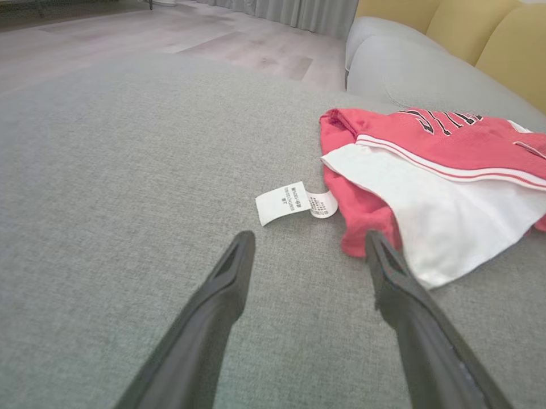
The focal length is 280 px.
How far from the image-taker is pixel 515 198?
175mm

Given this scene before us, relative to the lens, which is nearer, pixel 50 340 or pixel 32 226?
pixel 50 340

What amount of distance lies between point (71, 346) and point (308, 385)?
10.6 centimetres

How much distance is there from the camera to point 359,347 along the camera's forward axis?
0.131m

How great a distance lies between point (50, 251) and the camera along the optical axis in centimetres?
15.5

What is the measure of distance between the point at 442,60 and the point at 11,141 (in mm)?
1188

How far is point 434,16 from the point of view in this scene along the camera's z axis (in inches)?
84.61

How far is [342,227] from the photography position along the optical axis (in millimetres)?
182

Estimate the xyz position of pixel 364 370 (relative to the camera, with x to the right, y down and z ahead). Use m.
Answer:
(0.043, 0.080, 0.125)

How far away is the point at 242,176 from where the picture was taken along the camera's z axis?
0.684 feet

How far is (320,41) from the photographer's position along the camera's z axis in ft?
9.316

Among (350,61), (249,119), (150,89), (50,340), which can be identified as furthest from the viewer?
(350,61)

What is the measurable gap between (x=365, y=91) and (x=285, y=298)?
31.10 inches

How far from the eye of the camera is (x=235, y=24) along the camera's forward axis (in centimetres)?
267.0

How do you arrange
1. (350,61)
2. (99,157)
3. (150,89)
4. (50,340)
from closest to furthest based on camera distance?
(50,340), (99,157), (150,89), (350,61)

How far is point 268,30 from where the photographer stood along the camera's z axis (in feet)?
9.119

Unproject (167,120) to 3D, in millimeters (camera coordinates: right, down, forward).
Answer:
(-90, -73, 256)

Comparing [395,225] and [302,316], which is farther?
[395,225]

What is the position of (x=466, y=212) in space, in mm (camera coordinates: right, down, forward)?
(133, 5, 176)

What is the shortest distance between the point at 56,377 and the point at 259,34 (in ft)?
9.414

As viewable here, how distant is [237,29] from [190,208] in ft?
9.204

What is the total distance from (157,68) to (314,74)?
169.8cm

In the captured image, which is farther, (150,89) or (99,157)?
(150,89)
